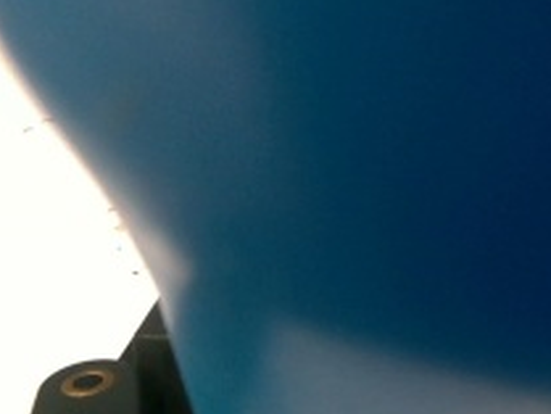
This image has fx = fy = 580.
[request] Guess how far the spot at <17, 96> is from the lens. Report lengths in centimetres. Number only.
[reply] 27.8
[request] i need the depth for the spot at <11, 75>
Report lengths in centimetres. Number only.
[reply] 29.1
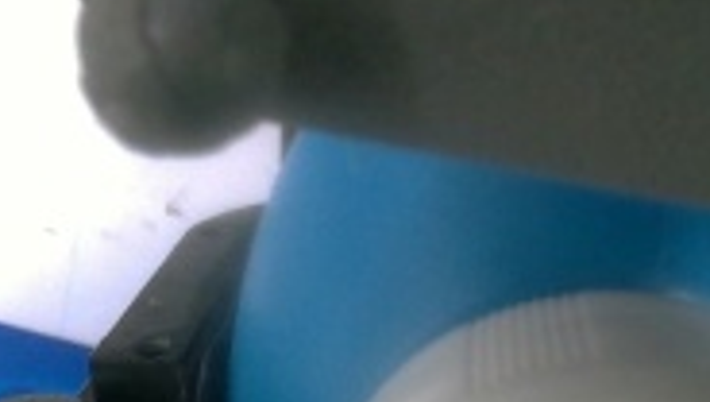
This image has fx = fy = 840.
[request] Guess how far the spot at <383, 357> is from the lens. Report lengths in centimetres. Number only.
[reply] 7.3
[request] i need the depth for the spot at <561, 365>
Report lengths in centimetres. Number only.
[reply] 5.9
